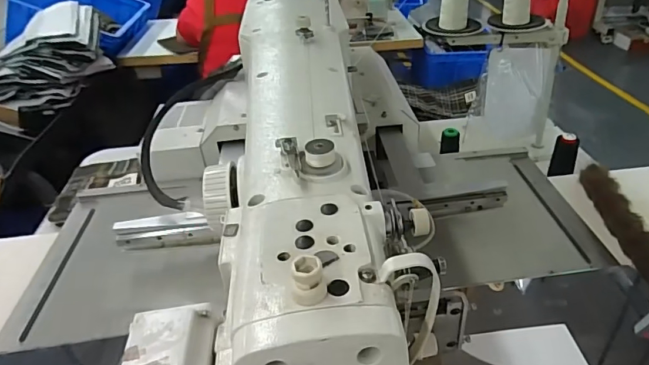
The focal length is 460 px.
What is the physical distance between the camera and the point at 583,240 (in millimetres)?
653

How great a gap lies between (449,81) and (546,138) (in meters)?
0.901

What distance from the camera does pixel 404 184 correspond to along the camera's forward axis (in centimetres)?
68.2

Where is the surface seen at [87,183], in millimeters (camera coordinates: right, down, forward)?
(-501, 2, 1055)

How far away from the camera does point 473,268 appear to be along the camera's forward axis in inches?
24.43

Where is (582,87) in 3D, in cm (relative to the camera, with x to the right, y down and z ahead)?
(131.8, -48.6, 221.2)

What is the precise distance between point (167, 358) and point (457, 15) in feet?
2.855

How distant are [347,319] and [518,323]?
384 millimetres

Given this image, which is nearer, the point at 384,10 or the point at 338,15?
the point at 338,15

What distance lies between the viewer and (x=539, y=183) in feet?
2.550

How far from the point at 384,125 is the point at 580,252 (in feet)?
1.256

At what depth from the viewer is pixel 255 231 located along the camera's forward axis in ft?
1.089

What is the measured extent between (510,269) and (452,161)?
0.890 ft

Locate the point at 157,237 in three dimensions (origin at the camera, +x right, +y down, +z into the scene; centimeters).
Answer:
(-22.4, 7.5, 66.2)

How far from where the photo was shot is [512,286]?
0.577 metres

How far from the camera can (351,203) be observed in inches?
13.02

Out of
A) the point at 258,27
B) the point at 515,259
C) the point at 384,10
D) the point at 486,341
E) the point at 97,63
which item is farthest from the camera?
the point at 384,10

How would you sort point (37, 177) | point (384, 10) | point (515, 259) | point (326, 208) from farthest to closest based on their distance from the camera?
point (384, 10) > point (37, 177) > point (515, 259) > point (326, 208)

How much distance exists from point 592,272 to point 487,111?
499 millimetres

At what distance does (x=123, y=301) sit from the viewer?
662 mm

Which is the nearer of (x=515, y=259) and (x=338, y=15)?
(x=515, y=259)

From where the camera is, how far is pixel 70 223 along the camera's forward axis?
81.0 cm
